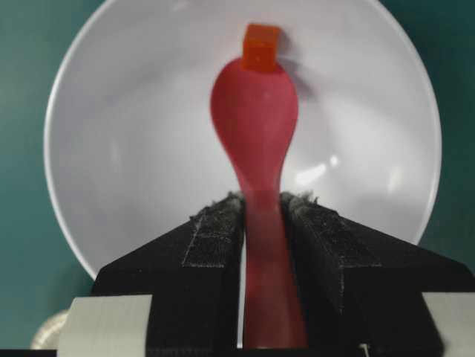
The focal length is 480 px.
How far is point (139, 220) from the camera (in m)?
0.22
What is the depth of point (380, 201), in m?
0.21
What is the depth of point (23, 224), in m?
0.27
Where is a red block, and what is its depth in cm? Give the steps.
Pixel: (260, 47)
Opposite edges: (243, 47), (277, 49)
Size in pixels = √((277 − 243)² + (49 − 47)²) = 34 px
Actual size ≈ 1.4 cm
Depth = focal length × actual size ÷ size in pixels = 480 × 1.4 ÷ 34 = 19.8 cm
